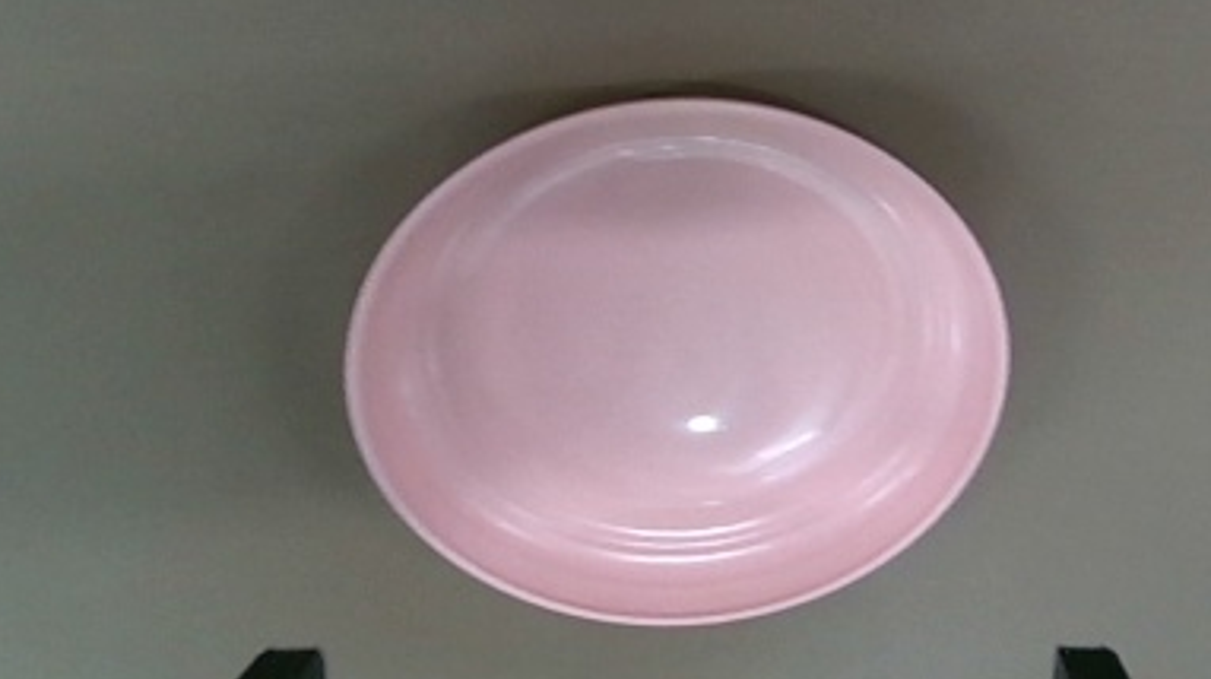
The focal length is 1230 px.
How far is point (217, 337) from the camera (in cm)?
37.5
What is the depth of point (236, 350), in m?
0.38
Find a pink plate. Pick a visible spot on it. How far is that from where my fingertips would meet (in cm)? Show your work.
Where the fingertips would meet: at (693, 675), depth ≈ 16.4 cm
Pink plate: at (679, 353), depth ≈ 39.2 cm
Forward = object depth - fingertip depth = 39.2 - 16.4 = 22.8 cm
Right of the fingertips ≈ -1.9 cm
Down from the fingertips ≈ -1.7 cm
Straight-line distance = sqrt(forward^2 + right^2 + down^2) = sqrt(22.8^2 + (-1.9)^2 + (-1.7)^2) = 22.9 cm
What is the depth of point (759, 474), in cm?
41.7
